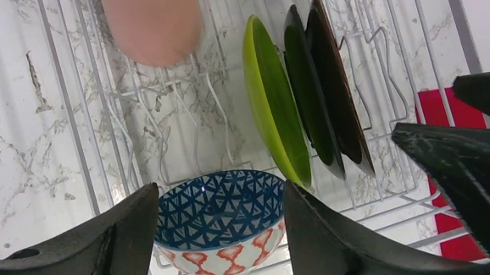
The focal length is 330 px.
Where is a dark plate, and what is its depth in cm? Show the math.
Location: (309, 100)
Edge pixels: (285, 18), (331, 170)
Span in pixels = √((331 − 285)² + (170 − 18)²) = 159 px
True span ≈ 11.8 cm
Distance from the camera = focal length × true span / span in pixels = 330 × 11.8 / 159 = 24.5 cm
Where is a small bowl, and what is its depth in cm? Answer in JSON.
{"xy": [221, 224], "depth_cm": 30.9}
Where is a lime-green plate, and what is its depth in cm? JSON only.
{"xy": [257, 66], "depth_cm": 21.8}
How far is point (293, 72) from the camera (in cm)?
23.7
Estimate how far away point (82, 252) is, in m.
0.076
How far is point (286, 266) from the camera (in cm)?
34.8
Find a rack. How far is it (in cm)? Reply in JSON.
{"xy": [130, 146], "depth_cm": 33.5}
